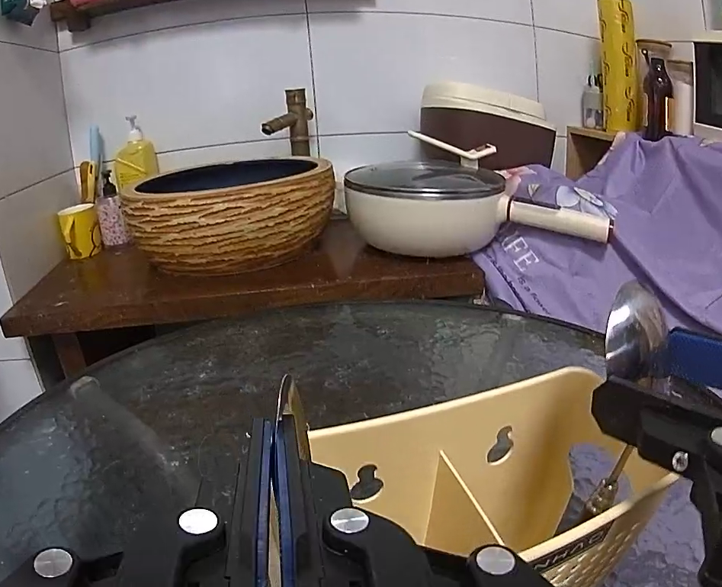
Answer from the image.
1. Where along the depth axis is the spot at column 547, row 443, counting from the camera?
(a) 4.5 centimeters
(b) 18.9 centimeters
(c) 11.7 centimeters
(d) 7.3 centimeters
b
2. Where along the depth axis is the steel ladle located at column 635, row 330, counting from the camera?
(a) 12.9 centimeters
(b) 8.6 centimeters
a
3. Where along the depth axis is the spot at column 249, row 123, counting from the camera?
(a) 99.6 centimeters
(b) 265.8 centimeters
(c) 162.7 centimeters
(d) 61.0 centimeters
a
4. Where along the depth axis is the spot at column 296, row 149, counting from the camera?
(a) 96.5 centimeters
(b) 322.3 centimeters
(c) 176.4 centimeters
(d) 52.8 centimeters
a
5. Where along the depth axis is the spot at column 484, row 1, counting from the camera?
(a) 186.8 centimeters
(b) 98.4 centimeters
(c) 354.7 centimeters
b
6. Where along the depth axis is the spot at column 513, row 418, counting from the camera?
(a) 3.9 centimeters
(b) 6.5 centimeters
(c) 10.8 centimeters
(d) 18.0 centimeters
d
